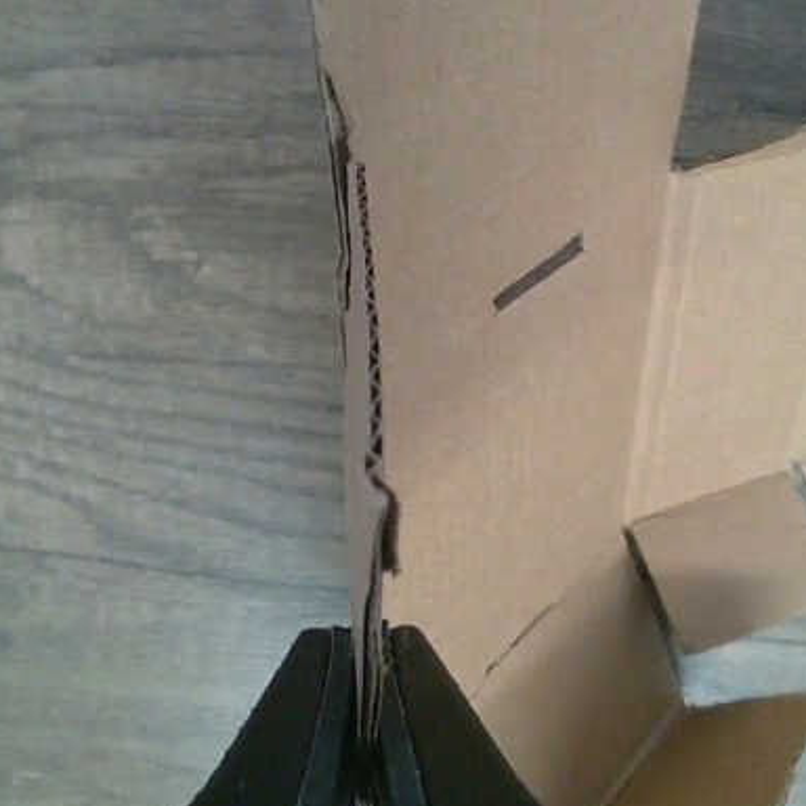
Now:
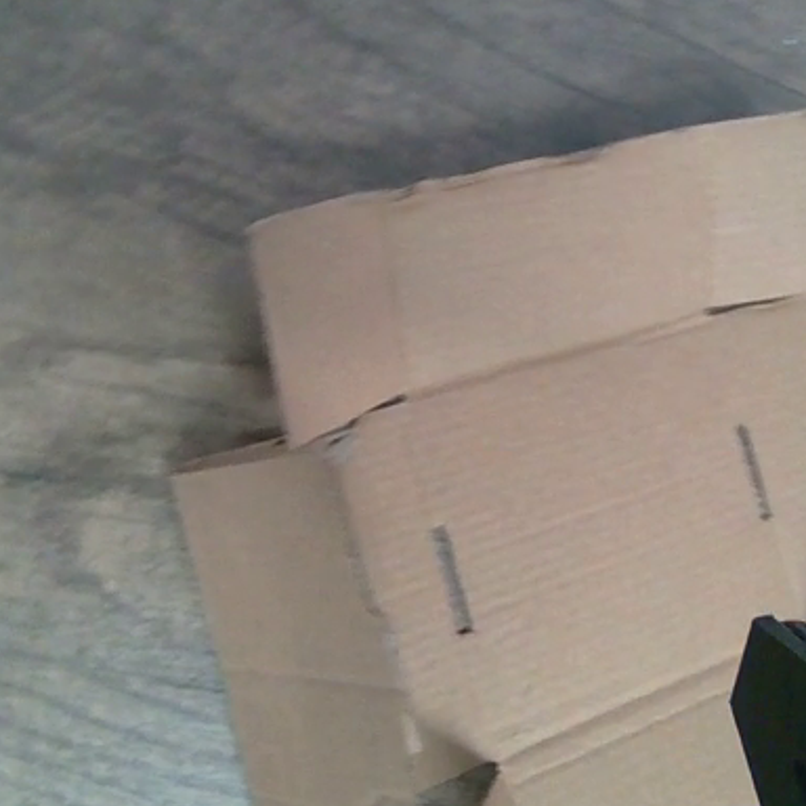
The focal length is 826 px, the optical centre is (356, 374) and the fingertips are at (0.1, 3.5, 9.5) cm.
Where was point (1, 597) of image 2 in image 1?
out of view
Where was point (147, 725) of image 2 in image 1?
[90, 393]
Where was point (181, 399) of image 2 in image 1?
[61, 107]
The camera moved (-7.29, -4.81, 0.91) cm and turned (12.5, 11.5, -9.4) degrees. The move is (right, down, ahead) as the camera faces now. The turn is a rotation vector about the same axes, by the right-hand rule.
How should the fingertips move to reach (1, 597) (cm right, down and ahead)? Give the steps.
Match in image 1: out of view, so can't triangulate
Depth by eye ≈ 19.4 cm
Right of the camera = (x - centre x) × depth / focal length = (1 - 356) × 19.4 / 826 = -8.3 cm
Down from the camera = (y - centre y) × depth / focal length = (597 - 374) × 19.4 / 826 = 5.2 cm
From the fingertips = (right, down, depth) - fingertips = (-8.3, 5.2, 19.4) - (0.1, 3.5, 9.5) = (-8.4, 1.7, 9.9) cm
If I closed now, would that point be between the fingertips? no
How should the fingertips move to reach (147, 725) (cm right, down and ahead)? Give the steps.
Match in image 1: (90, 393)
Lens distortion: small
Without the rotation = (90, 393) rotated by (-12.5, -11.5, 9.4) degrees = (-133, 523)
Disparity in x = -133 - 147 = -280 px
Pixels from centre = -133 - 356 = -489 px
Depth = (focal length × move right - pixels from centre × move ahead) / disparity = (826 × (-7.29) - (-489) × 0.91) / (-280) = (-6021.54 - (-444.99)) / (-280) = -5576.55 / (-280) = 19.9 cm
Right of the camera = (x - centre x) × depth / focal length = (147 - 356) × 19.9 / 826 = -5.0 cm
Down from the camera = (y - centre y) × depth / focal length = (725 - 374) × 19.9 / 826 = 8.5 cm
From the fingertips = (right, down, depth) - fingertips = (-5.0, 8.5, 19.9) - (0.1, 3.5, 9.5) = (-5.1, 5.0, 10.4) cm
If I closed now, would that point be between the fingertips? no
